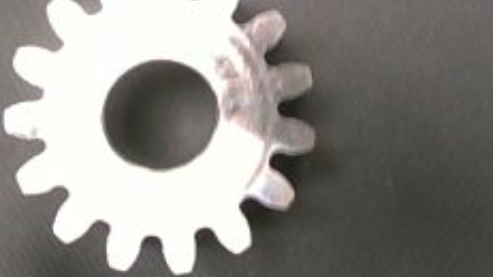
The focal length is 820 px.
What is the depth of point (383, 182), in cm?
13.7
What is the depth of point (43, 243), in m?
0.135
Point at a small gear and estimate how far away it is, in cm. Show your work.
Location: (137, 30)
Opposite edges: (5, 116), (284, 116)
Size in pixels = 284 − 5 = 279 px
Real size ≈ 3.9 cm
Distance = focal length × real size ÷ size in pixels = 820 × 3.9 ÷ 279 = 11.5 cm
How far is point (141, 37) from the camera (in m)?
0.115
